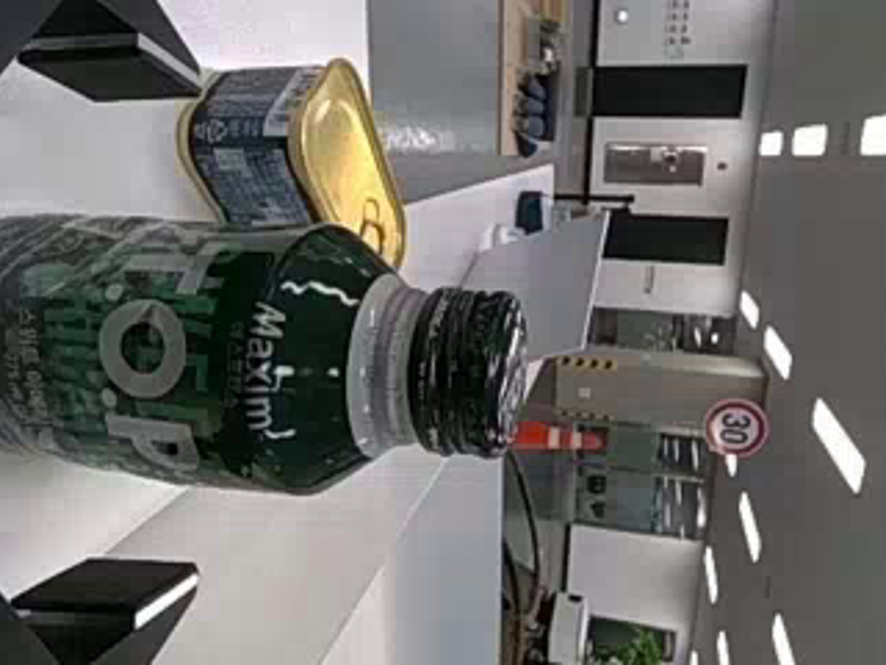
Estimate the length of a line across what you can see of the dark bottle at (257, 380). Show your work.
Actual size ≈ 5.6 cm
Endpoints: (254, 488), (263, 230)
Size in the image = √((263 - 254)² + (488 - 230)²) = 258 px
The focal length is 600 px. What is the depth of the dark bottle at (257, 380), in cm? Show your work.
Distance = focal length · actual size / size in the image = 600 · 5.6 / 258 = 13.0 cm
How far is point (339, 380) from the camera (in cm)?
12.4
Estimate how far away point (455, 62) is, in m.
3.284
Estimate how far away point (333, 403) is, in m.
0.124
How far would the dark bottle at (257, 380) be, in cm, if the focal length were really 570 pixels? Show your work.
Distance = focal length · actual size / size in the image = 570 · 5.6 / 258 = 12.4 cm
